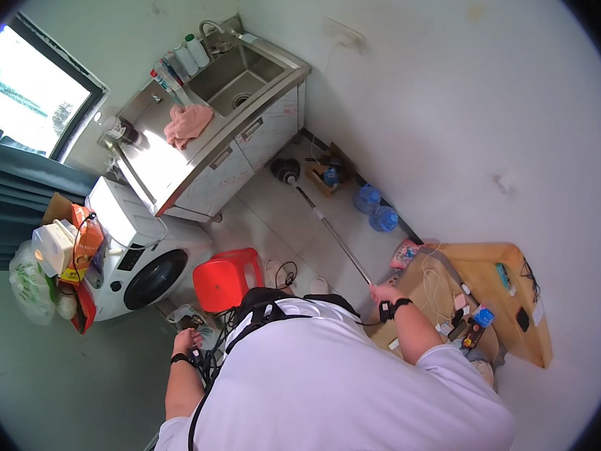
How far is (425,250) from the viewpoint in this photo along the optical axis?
1.217 meters

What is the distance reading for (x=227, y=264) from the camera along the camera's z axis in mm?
1022

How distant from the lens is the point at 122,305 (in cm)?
81.0

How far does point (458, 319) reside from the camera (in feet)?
3.141

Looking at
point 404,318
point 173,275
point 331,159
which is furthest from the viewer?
point 331,159

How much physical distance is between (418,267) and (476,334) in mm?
582

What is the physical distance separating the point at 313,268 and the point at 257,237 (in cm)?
40.2

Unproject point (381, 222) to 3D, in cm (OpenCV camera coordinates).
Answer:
(43.9, -1.7, 119.5)

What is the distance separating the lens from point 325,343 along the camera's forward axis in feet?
1.040

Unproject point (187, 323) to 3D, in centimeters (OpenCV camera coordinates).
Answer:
(-70.3, 61.3, 121.7)

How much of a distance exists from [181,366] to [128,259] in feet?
1.661

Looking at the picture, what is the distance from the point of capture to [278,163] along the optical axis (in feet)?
4.641

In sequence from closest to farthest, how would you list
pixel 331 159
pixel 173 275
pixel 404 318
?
1. pixel 404 318
2. pixel 173 275
3. pixel 331 159

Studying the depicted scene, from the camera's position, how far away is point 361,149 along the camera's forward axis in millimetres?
1090

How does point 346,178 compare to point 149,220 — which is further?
point 346,178

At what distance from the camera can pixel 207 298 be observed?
99.6cm

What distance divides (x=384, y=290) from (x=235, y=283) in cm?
65.8

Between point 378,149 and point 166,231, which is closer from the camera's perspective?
point 166,231

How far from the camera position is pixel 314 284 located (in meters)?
1.361

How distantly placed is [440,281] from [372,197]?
0.591 metres

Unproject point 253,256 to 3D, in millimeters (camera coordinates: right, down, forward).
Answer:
(-280, 183, 1342)

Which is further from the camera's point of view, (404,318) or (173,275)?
(173,275)

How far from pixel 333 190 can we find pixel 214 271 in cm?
78.6
